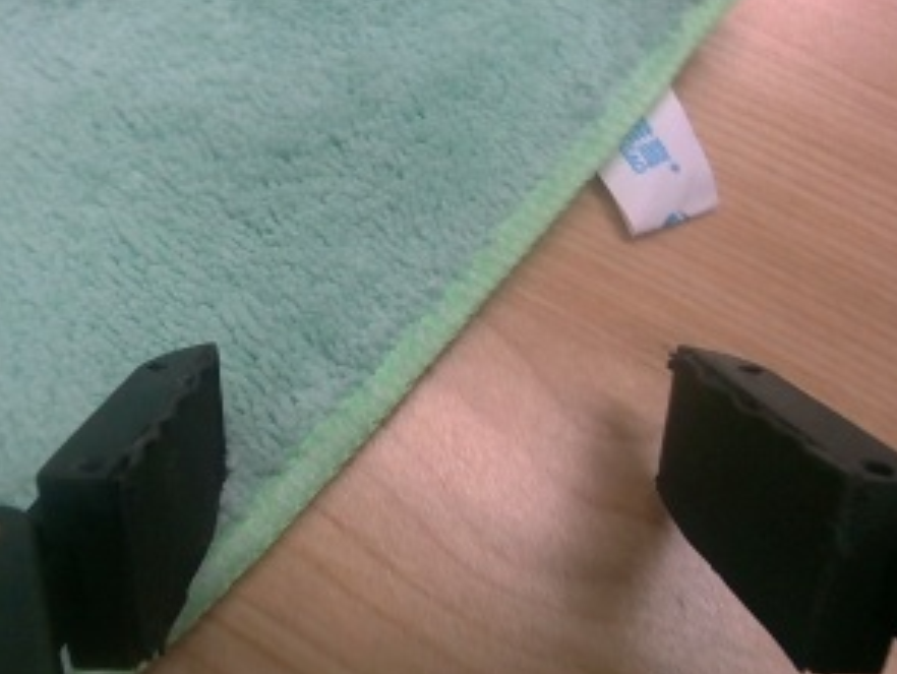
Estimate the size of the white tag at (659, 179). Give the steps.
True span: about 1.9 cm
Edge pixels: (635, 130), (680, 220)
Span in pixels = sqrt((680 - 635)^2 + (220 - 130)^2) = 101 px
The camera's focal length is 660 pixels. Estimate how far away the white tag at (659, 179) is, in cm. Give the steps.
Depth = focal length * true span / span in pixels = 660 * 1.9 / 101 = 12.4 cm
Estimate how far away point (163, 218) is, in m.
0.11
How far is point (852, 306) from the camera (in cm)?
12.1
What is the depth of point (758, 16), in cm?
14.5
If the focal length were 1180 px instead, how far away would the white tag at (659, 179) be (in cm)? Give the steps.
Depth = focal length * true span / span in pixels = 1180 * 1.9 / 101 = 22.2 cm
